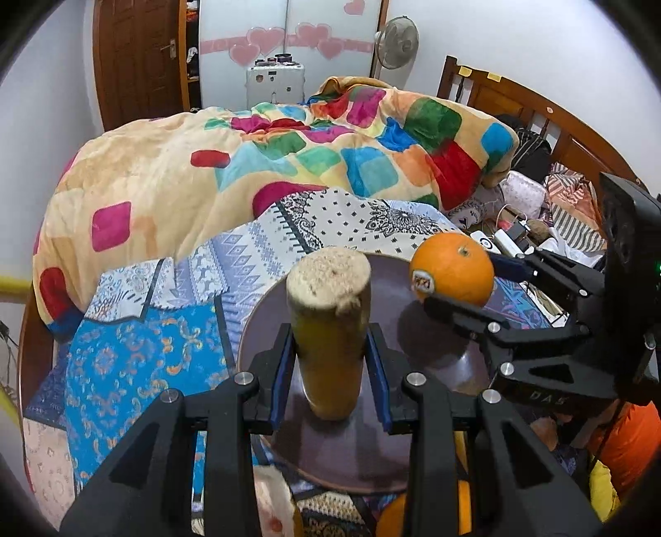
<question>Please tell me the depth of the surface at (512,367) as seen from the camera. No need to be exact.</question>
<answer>3 in</answer>
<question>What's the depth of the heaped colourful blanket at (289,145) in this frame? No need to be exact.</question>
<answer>20 in</answer>
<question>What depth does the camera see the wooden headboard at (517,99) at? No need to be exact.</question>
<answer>32 in</answer>
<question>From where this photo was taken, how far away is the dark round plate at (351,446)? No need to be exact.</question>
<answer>5 in</answer>
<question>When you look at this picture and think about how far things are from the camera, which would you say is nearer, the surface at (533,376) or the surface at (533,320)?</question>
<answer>The surface at (533,376)</answer>
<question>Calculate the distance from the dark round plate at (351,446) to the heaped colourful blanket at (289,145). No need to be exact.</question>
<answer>22 in</answer>
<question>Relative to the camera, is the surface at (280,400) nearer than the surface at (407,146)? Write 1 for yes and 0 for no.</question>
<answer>1</answer>
